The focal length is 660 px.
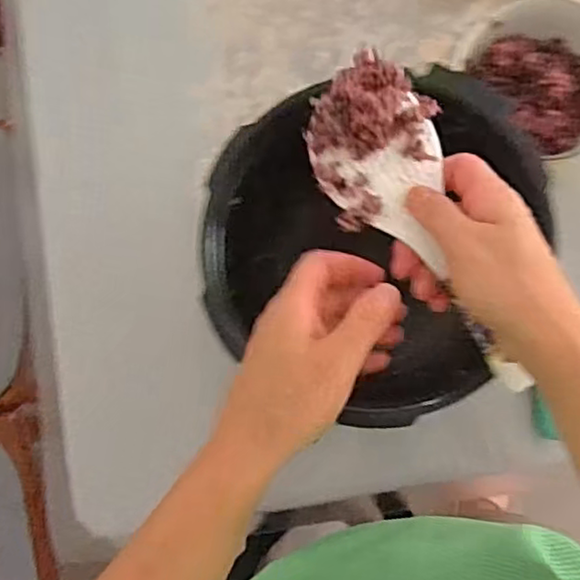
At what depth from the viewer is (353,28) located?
2.046 ft

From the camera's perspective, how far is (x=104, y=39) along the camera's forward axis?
63.8 centimetres

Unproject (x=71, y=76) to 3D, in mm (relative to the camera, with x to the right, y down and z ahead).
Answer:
(-201, -196, 634)

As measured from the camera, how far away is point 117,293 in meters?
0.614

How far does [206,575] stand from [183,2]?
0.532 meters

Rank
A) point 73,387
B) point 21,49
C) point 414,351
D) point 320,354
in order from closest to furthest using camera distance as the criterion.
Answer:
1. point 320,354
2. point 414,351
3. point 73,387
4. point 21,49

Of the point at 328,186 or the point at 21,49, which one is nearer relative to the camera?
the point at 328,186

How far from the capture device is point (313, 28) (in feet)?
2.052

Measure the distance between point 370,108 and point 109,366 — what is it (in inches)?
14.83

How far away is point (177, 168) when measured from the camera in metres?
0.625

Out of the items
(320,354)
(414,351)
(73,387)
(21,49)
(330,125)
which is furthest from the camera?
(21,49)

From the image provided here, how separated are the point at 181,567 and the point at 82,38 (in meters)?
0.513

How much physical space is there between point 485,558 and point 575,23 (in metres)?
0.421

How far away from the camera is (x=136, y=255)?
62.0 cm

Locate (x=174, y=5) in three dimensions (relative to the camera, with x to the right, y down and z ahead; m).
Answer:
(-0.109, -0.268, 0.649)

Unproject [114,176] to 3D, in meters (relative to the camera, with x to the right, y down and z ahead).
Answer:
(-0.159, -0.102, 0.616)

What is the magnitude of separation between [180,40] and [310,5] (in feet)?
0.415

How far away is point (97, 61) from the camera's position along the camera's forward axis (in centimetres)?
63.2

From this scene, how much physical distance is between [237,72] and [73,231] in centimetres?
21.0

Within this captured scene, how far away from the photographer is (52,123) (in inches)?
24.83

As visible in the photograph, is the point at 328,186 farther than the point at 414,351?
No

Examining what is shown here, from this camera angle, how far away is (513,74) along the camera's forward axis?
1.772 feet

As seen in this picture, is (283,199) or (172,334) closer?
(283,199)
